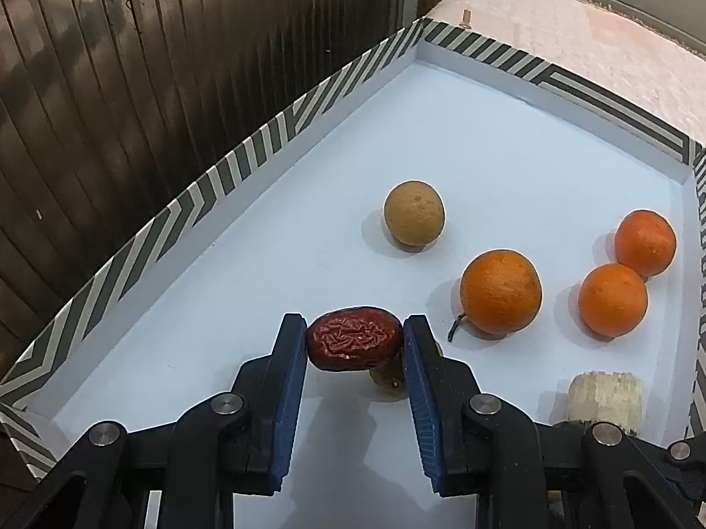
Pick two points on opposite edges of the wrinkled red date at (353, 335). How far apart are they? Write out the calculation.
True size ~ 1.8 cm
Edge pixels: (351, 308), (357, 371)
Size in pixels = sqrt((357 - 351)**2 + (371 - 308)**2) = 63 px
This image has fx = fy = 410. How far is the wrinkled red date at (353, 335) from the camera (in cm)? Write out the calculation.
Depth = focal length * true size / size in pixels = 410 * 1.8 / 63 = 11.7 cm
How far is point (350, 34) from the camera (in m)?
0.540
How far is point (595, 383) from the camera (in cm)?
11.7
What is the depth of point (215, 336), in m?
0.149
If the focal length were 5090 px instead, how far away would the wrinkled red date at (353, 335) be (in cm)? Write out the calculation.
Depth = focal length * true size / size in pixels = 5090 * 1.8 / 63 = 145.4 cm
